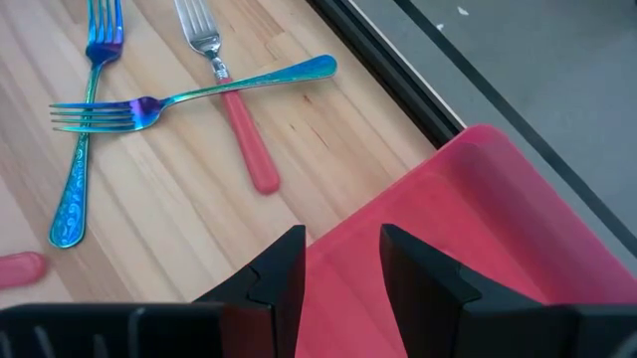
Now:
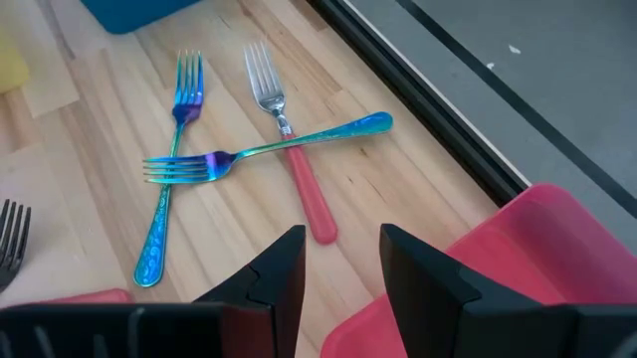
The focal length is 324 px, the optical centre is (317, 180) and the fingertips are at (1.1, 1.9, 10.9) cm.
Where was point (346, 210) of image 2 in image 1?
[289, 158]
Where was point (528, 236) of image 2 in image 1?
[463, 178]
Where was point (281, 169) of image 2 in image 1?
[217, 116]
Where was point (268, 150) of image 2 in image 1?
[202, 95]
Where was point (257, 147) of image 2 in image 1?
[189, 92]
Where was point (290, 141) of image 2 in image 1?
[226, 86]
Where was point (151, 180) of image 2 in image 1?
[64, 128]
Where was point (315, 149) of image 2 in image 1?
[254, 95]
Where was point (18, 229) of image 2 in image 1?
out of view
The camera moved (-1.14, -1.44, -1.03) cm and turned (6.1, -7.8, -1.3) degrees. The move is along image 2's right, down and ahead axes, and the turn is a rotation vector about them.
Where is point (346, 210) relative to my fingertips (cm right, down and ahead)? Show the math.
Same point in image 1: (289, 158)
Lens distortion: small
Corrected for the turn = (289, 158) rotated by (-6.1, 7.8, 1.3) degrees = (333, 192)
Disparity in y = 192 - 210 = -18 px
Pixels from centre = 192 - 180 = 12 px
Depth = (focal length * move down - pixels from centre * move ahead) / disparity = (324 * (-1.44) - 12 * (-1.03)) / (-18) = (-466.56 - (-12.36)) / (-18) = -454.2 / (-18) = 25.2 cm
Right of the camera = (x - centre x) * depth / focal length = (346 - 317) * 25.2 / 324 = 2.3 cm
Down from the camera = (y - centre y) * depth / focal length = (210 - 180) * 25.2 / 324 = 2.3 cm
Offset = (right, down, depth) - fingertips = (2.3, 2.3, 25.2) - (1.1, 1.9, 10.9) = (1.2, 0.4, 14.3) cm
Is that point where the fingertips would close? no
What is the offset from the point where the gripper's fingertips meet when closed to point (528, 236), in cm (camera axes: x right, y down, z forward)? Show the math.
Same point in image 1: (463, 178)
Lens distortion: small
Corrected for the turn = (463, 178) rotated by (-6.1, 7.8, 1.3) degrees = (521, 218)
Disparity in y = 218 - 236 = -18 px
Pixels from centre = 218 - 180 = 38 px
Depth = (focal length * move down - pixels from centre * move ahead) / disparity = (324 * (-1.44) - 38 * (-1.03)) / (-18) = (-466.56 - (-39.14)) / (-18) = -427.42 / (-18) = 23.7 cm
Right of the camera ≈ 15.6 cm
Down from the camera ≈ 4.1 cm
Offset = (right, down, depth) - fingertips = (15.6, 4.1, 23.7) - (1.1, 1.9, 10.9) = (14.5, 2.2, 12.8) cm
Is that point where the fingertips would close? no
